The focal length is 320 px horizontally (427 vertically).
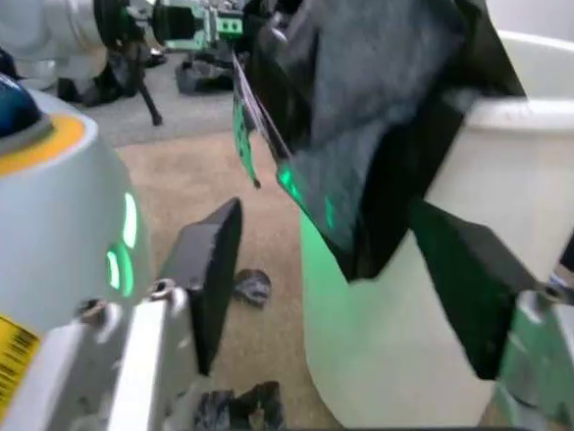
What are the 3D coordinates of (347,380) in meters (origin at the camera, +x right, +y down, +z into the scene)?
(0.057, 0.115, 0.292)

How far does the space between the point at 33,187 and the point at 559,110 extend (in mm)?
267

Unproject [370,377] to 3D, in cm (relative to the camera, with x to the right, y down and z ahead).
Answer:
(7.2, 10.5, 27.0)

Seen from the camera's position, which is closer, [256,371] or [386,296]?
[386,296]

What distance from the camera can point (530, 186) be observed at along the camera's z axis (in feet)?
0.564

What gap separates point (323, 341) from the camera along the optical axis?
306mm

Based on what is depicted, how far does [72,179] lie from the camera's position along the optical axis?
182mm

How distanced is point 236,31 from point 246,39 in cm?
1.4

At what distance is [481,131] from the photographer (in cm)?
15.9

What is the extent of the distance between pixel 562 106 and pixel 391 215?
0.301ft

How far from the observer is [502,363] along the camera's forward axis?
0.089m

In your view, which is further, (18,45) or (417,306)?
(18,45)

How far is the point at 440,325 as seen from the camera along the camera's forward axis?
22.4 centimetres

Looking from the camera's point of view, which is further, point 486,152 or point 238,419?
point 238,419

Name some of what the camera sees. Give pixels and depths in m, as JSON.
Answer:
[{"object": "bag", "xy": [374, 124], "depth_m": 0.158}]

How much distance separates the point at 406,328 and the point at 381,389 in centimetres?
5.9

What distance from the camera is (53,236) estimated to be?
169 mm

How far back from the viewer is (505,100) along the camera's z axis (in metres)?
0.156
